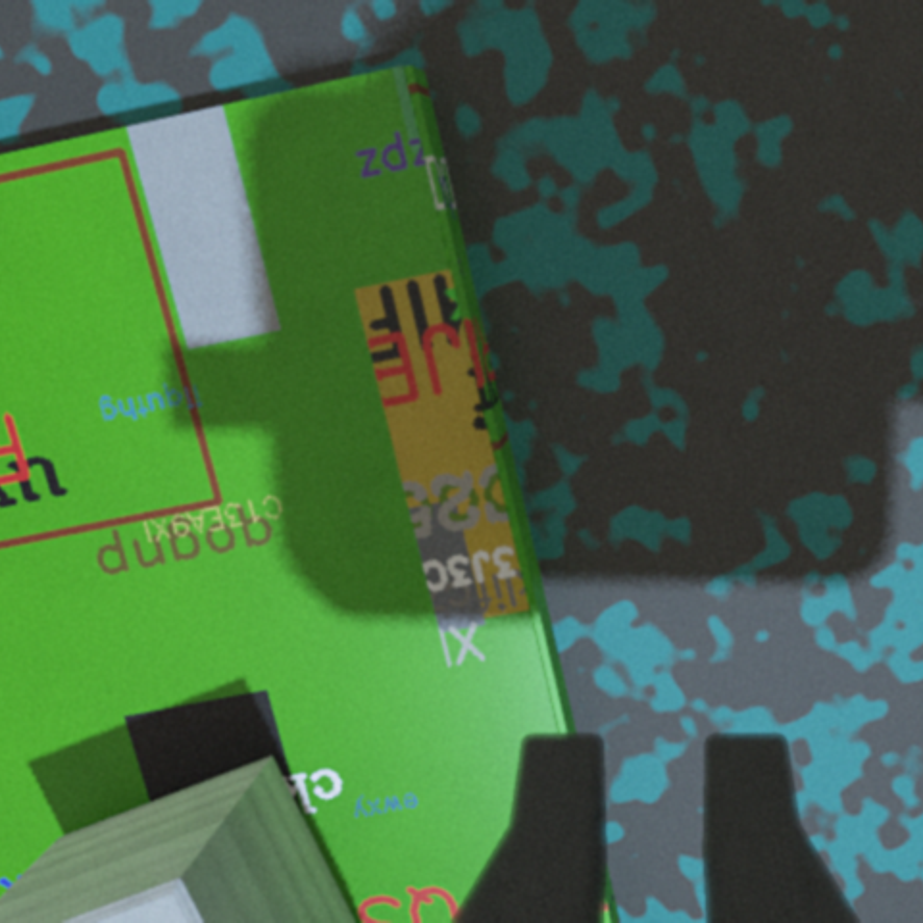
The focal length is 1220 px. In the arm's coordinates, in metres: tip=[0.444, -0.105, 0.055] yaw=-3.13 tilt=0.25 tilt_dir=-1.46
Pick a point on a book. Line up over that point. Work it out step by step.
Book: at (174, 506)
Going straight down, the gripper lands at: (665, 573)
Gap right in the image ≈ -0.068 m
Gap up in the image ≈ 0.012 m
Image right, in the arm's axes = (cos(yaw), sin(yaw)) = (cos(-3.13), sin(-3.13)) = (-1.000, -0.012)
Image up, in the arm's axes = (-sin(yaw), cos(yaw)) = (0.012, -1.000)
Move = gap right × image right + gap up × image up = -0.068 × (-1.000, -0.012) + 0.012 × (0.012, -1.000) = (0.068, -0.011) m
Goal = tip + move = (0.444, -0.105) + (0.068, -0.011) = (0.512, -0.116) m
Distance to move = √(0.068² + (-0.011)²) = 0.069 m
Lined up before moving (within 0.02 m)? 0.069 ≥ 0.02, so no
